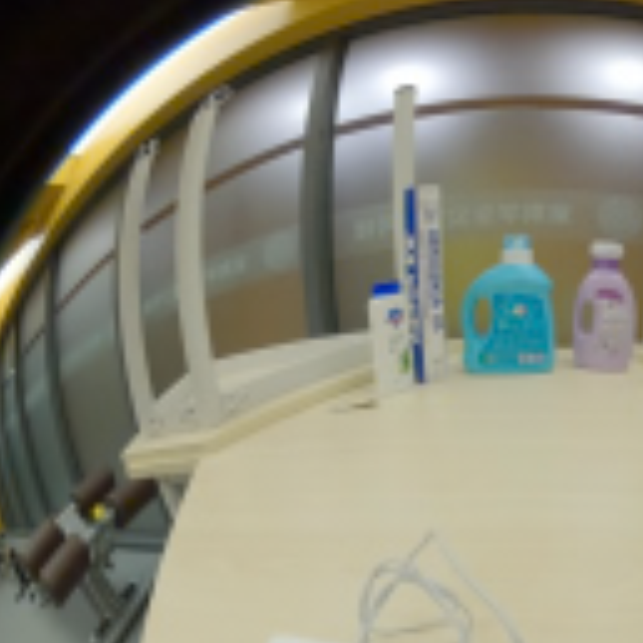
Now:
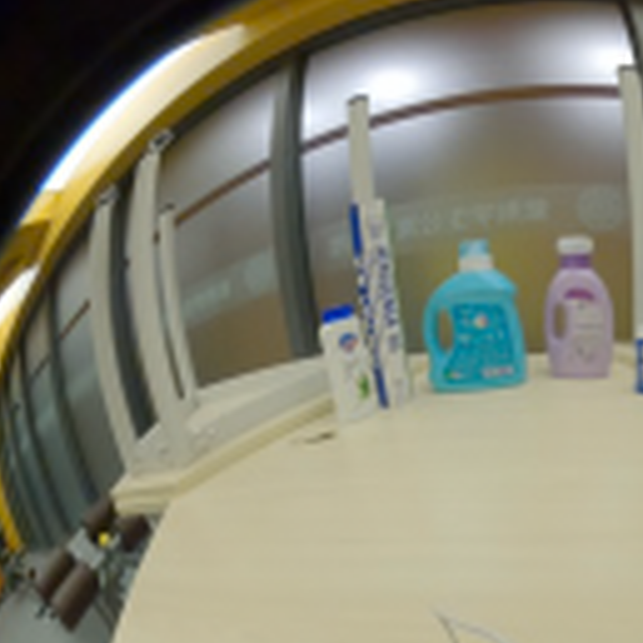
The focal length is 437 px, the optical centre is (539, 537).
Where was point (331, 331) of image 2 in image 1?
[380, 305]
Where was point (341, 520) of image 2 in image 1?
[416, 472]
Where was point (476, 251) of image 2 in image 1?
[518, 245]
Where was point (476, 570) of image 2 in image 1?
[568, 511]
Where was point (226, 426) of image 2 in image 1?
[258, 390]
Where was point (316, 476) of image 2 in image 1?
[371, 436]
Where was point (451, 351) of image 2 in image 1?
[487, 336]
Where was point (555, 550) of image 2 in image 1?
[631, 498]
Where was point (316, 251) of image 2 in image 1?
[341, 234]
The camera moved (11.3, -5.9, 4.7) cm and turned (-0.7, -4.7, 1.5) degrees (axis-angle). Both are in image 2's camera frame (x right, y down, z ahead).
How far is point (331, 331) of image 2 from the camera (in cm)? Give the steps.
In image 1: (380, 305)
Lens distortion: too large to triangulate
Estimated depth ≈ 59.8 cm
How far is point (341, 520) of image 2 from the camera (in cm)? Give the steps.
In image 1: (416, 472)
Lens distortion: too large to triangulate
Estimated depth ≈ 43.8 cm
